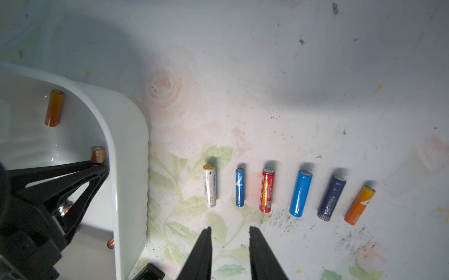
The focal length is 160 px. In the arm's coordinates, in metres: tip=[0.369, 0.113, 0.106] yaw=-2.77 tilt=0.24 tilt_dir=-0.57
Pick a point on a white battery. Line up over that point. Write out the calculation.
White battery: pixel (209, 176)
Where the gripper would land: (238, 170)
Error right in the image ~ -0.032 m
Error up in the image ~ -0.007 m
Image right, in the arm's axes = (cos(yaw), sin(yaw)) = (cos(-2.77), sin(-2.77)) = (-0.932, -0.363)
Image up, in the arm's axes = (-sin(yaw), cos(yaw)) = (0.363, -0.932)
Move = error right * image right + error up * image up = -0.032 * (-0.932, -0.363) + (-0.007) * (0.363, -0.932) = (0.027, 0.018) m
Target = tip + move = (0.369, 0.113) + (0.027, 0.018) = (0.396, 0.131) m
Length of the move = sqrt(0.027**2 + 0.018**2) = 0.032 m
Lined up to begin with (within 0.02 m)? 0.032 >= 0.02, so no
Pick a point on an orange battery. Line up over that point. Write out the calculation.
Orange battery: pixel (367, 193)
Where the gripper would land: (238, 170)
Error right in the image ~ 0.134 m
Error up in the image ~ -0.014 m
Image right, in the arm's axes = (cos(yaw), sin(yaw)) = (cos(-2.77), sin(-2.77)) = (-0.932, -0.363)
Image up, in the arm's axes = (-sin(yaw), cos(yaw)) = (0.363, -0.932)
Move = error right * image right + error up * image up = 0.134 * (-0.932, -0.363) + (-0.014) * (0.363, -0.932) = (-0.130, -0.036) m
Target = tip + move = (0.369, 0.113) + (-0.130, -0.036) = (0.239, 0.077) m
Length of the move = sqrt((-0.130)**2 + (-0.036)**2) = 0.135 m
Lined up to begin with (within 0.02 m)? 0.135 >= 0.02, so no
